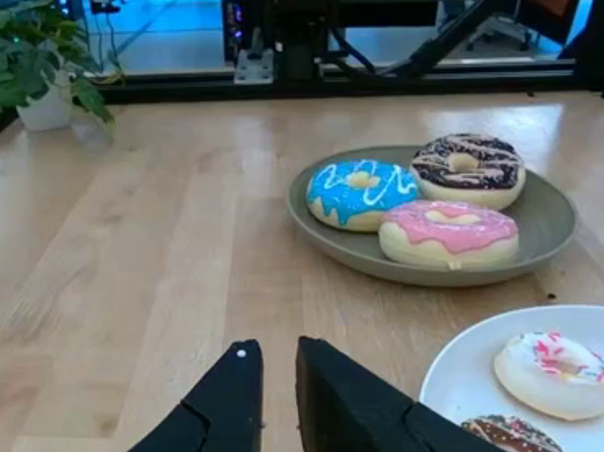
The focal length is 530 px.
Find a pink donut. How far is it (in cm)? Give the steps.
Position in the image: (454, 236)
Opposite edges: (382, 228), (516, 242)
Size in pixels = √((516 - 382)² + (242 - 228)²) = 135 px
Physical size ≈ 7.7 cm
Depth = focal length × physical size / size in pixels = 530 × 7.7 / 135 = 30.2 cm
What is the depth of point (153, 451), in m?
0.06
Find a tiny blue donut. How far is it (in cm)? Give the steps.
Position in the image: (359, 187)
Opposite edges: (306, 195), (416, 195)
Size in pixels = 416 - 306 = 110 px
Physical size ≈ 8.0 cm
Depth = focal length × physical size / size in pixels = 530 × 8.0 / 110 = 38.5 cm
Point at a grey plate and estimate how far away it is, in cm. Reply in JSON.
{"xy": [540, 210], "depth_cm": 37.5}
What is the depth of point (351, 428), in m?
0.07
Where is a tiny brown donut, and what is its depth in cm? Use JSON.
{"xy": [468, 166], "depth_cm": 39.7}
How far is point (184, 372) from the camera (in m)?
0.28
